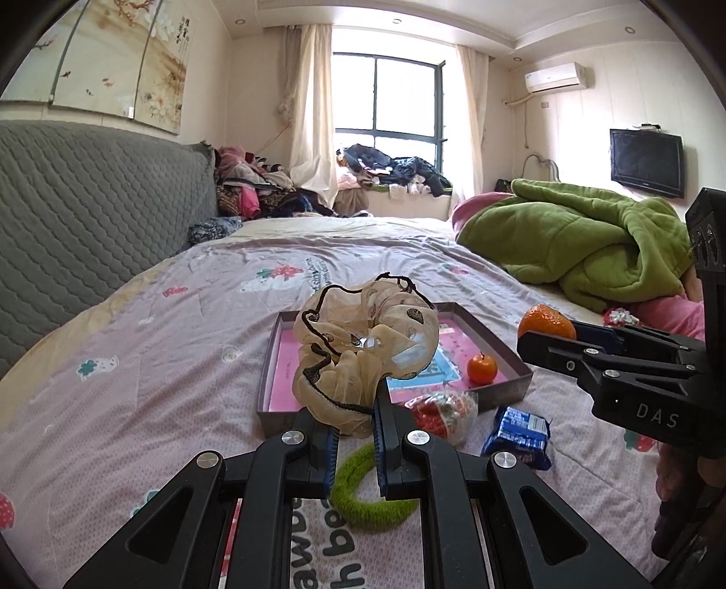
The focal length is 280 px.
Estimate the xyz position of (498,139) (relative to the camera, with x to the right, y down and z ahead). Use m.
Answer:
(1.646, -2.015, 2.546)

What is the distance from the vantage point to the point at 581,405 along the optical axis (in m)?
0.250

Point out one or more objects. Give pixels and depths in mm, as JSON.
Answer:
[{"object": "beige scrunchie", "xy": [363, 349], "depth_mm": 114}]

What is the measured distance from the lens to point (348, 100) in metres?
2.793

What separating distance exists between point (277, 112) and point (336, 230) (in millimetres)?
1940

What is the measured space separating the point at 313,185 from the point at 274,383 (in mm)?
2330

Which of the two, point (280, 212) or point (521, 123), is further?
point (521, 123)

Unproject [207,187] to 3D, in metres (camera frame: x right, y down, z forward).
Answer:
(-0.878, -0.714, 1.341)

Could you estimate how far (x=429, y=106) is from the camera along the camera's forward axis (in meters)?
2.909

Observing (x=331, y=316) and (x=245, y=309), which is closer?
(x=331, y=316)

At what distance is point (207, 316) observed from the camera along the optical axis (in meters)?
0.459

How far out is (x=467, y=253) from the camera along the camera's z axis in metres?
0.791

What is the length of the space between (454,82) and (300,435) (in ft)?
12.613

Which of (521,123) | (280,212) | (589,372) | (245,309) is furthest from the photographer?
(521,123)

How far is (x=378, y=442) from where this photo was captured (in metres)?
0.081

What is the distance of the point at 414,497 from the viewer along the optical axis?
0.220 ft

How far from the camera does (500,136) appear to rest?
99.42 inches

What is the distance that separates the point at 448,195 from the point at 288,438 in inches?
128.35
